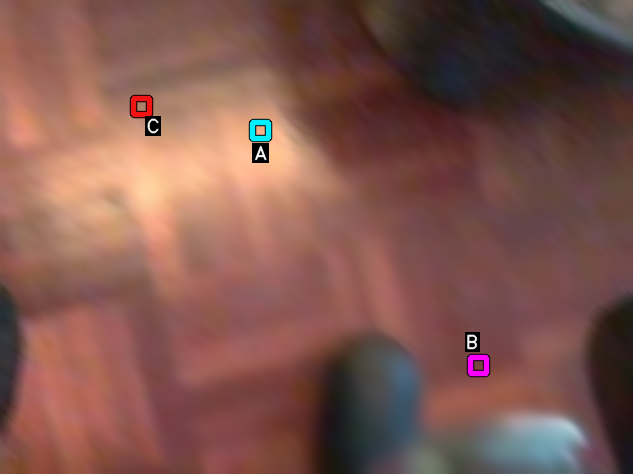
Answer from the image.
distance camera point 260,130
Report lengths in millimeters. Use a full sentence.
Looking through the camera, point 260,130 is about 654 mm away.

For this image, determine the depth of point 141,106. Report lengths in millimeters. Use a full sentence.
The estimated depth of point 141,106 from the camera is 644 mm.

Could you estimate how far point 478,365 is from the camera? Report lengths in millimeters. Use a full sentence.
From the viewpoint of this photo, point 478,365 is 660 mm away.

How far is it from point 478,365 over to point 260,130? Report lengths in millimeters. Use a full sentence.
Point 260,130 lies at a distance from point 478,365 of about 233 mm.

